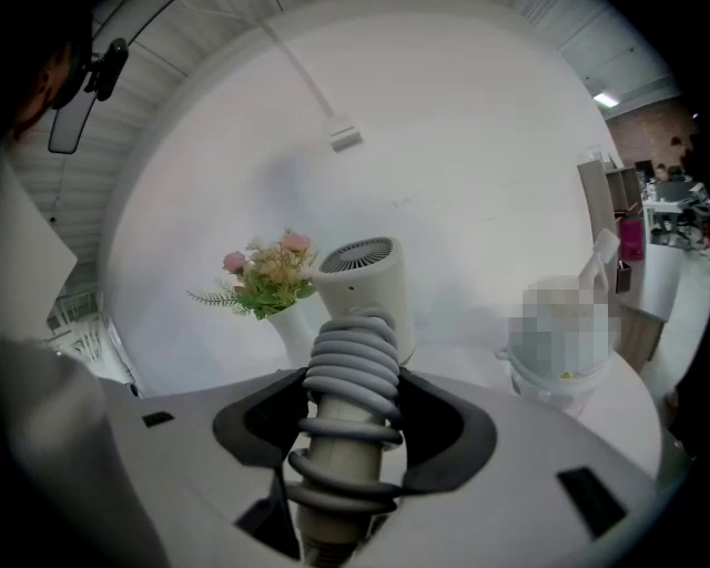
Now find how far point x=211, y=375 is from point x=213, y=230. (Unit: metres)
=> 0.747
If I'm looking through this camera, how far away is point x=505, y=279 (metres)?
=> 0.434
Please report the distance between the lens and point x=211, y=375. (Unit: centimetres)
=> 66.7
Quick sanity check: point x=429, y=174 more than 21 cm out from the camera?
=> yes
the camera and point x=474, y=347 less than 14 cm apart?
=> no
